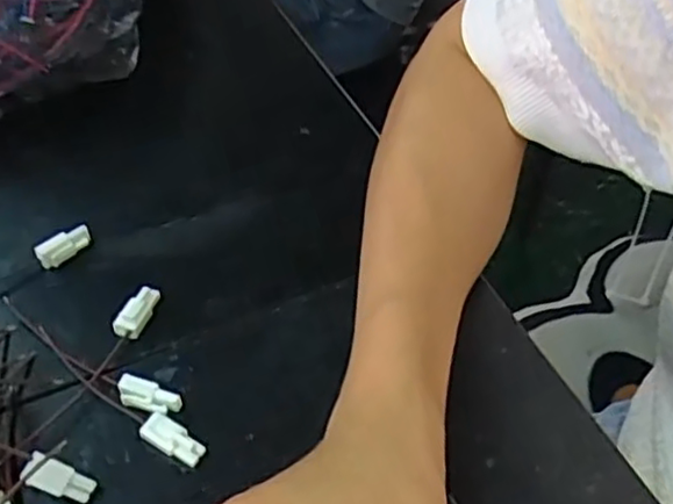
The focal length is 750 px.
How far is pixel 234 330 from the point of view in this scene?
331mm

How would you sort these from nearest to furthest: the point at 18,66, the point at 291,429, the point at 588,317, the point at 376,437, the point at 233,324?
the point at 376,437
the point at 291,429
the point at 233,324
the point at 18,66
the point at 588,317

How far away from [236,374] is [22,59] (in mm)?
209

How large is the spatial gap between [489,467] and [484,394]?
0.033 meters

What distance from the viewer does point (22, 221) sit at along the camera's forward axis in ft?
1.231

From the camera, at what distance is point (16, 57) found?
15.31 inches

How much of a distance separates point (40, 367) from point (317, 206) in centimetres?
14.7

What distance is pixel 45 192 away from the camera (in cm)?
39.3

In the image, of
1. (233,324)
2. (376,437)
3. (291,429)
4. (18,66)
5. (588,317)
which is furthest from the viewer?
(588,317)

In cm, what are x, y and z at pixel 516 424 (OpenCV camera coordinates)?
(7.3, 7.0, 30.3)

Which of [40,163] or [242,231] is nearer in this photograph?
[242,231]

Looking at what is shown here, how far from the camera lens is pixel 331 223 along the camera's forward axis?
36.4 cm

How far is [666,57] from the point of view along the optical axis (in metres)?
0.284

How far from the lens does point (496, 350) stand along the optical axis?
1.065 ft

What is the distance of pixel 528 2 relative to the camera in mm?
314

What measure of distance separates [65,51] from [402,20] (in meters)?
0.637

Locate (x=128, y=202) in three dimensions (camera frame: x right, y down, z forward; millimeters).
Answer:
(-105, -25, 379)

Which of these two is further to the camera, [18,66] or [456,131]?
[18,66]

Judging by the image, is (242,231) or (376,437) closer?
(376,437)

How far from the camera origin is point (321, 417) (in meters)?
0.303

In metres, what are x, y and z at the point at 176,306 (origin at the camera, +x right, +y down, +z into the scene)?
(-0.072, 0.024, 0.336)

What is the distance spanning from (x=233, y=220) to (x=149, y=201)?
0.046m

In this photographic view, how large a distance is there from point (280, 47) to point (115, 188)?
16.2 centimetres
